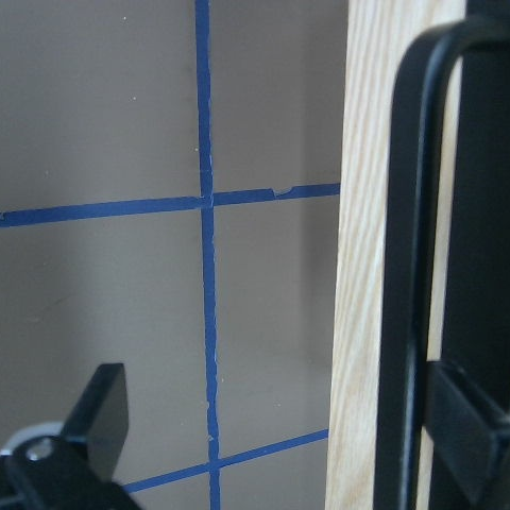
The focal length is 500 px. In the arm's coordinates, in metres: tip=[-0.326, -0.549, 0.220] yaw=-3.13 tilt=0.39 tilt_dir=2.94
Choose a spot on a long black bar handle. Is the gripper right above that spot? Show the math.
Long black bar handle: pixel (427, 64)
Where the gripper would land: (147, 229)
Offset right in the picture ≈ 0.028 m
Offset up in the picture ≈ 0.092 m
Picture right, in the arm's axes = (cos(yaw), sin(yaw)) = (cos(-3.13), sin(-3.13)) = (-1.000, -0.012)
Picture up, in the arm's axes = (-sin(yaw), cos(yaw)) = (0.012, -1.000)
Move = offset right * picture right + offset up * picture up = 0.028 * (-1.000, -0.012) + 0.092 * (0.012, -1.000) = (-0.027, -0.092) m
Target = tip + move = (-0.326, -0.549) + (-0.027, -0.092) = (-0.353, -0.641) m
Length of the move = sqrt((-0.027)^2 + (-0.092)^2) = 0.096 m
Lined up (within 0.02 m)? 0.096 >= 0.02, so no
